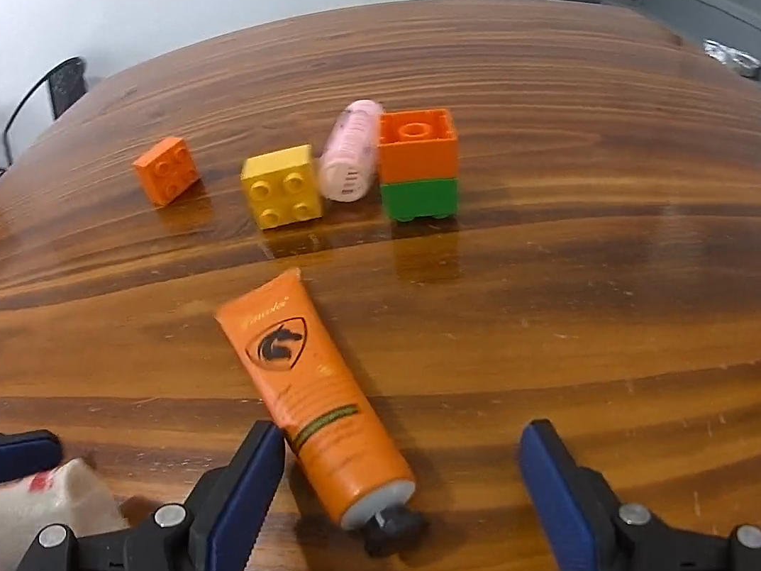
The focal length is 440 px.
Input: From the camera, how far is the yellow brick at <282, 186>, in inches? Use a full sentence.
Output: Measured from the camera, the yellow brick at <282, 186> is 7.3 in away.
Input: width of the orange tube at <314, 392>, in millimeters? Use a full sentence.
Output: From the image, the width of the orange tube at <314, 392> is estimated at 26 mm.
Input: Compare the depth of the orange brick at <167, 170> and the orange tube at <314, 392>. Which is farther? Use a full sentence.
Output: Of the orange brick at <167, 170> and the orange tube at <314, 392>, the one with the larger depth is the orange brick.
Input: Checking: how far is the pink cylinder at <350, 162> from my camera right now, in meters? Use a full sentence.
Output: Measured from the camera, the pink cylinder at <350, 162> is 0.188 m away.
